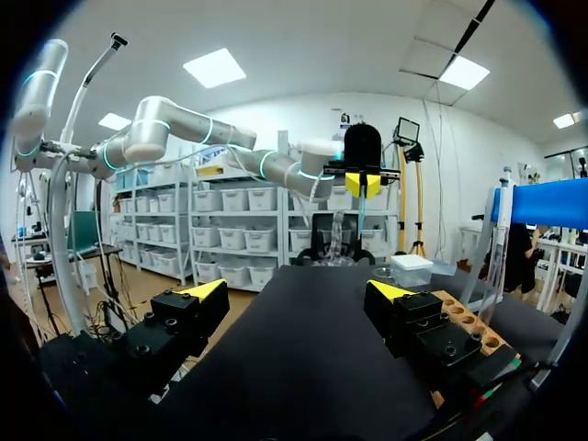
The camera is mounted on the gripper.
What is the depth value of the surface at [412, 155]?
1.81 m.
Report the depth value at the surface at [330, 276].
0.62 m.
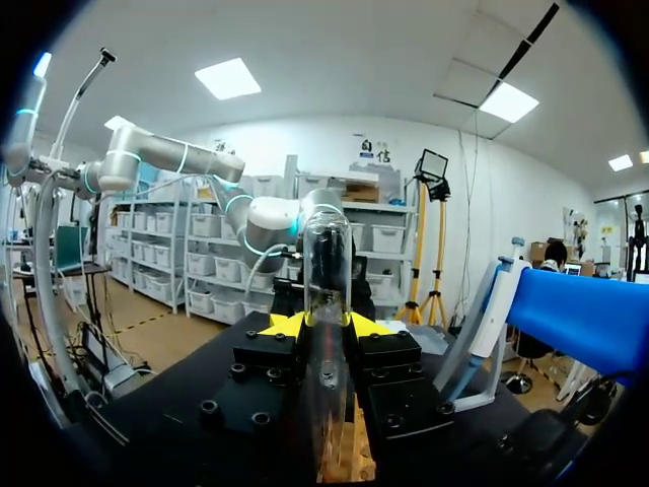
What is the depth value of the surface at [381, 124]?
2.34 m.
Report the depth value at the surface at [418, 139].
2.29 m.
